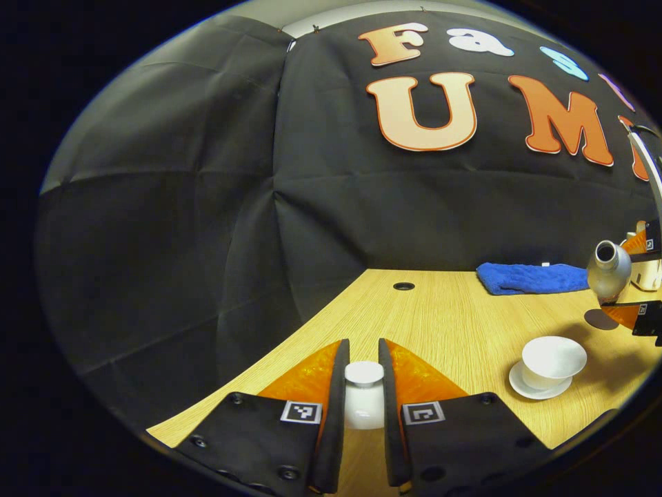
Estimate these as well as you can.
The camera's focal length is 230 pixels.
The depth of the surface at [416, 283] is 54.5 centimeters.
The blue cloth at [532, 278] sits 36.6 centimeters from the camera.
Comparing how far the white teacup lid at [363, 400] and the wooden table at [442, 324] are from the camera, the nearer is the white teacup lid.
